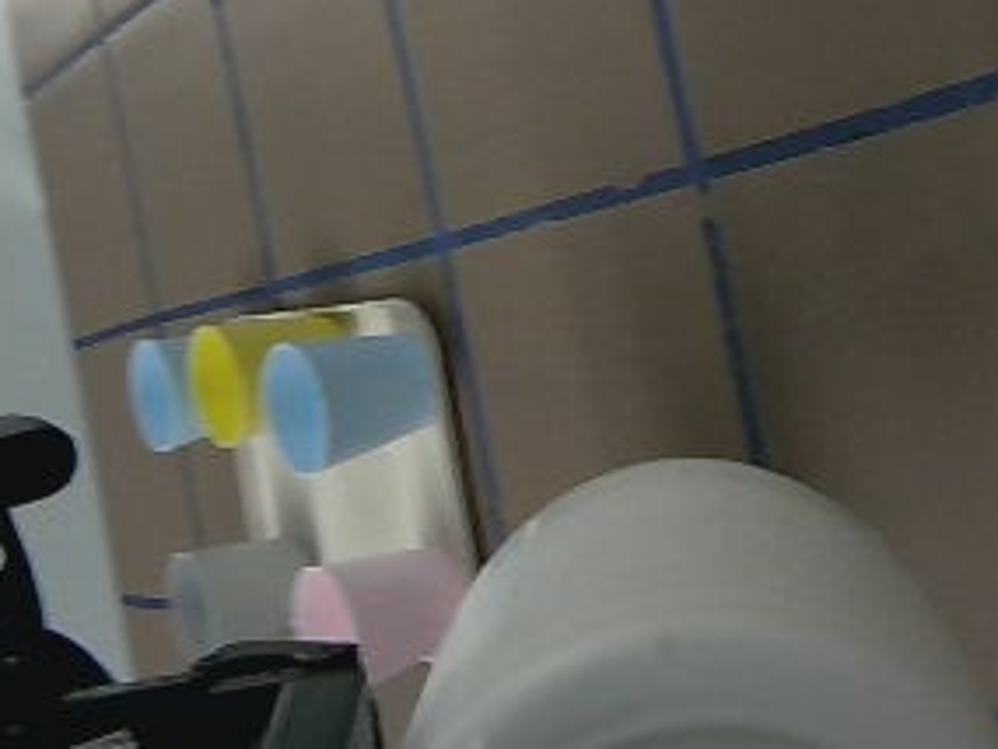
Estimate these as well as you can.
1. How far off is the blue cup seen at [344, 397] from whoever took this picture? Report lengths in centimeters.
90.5 cm
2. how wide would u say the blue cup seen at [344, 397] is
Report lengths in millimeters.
65 mm
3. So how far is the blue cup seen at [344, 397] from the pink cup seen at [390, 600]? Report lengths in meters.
0.120 m
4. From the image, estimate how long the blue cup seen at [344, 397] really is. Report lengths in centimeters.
9.9 cm
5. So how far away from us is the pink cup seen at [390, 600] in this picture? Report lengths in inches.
36.2 in
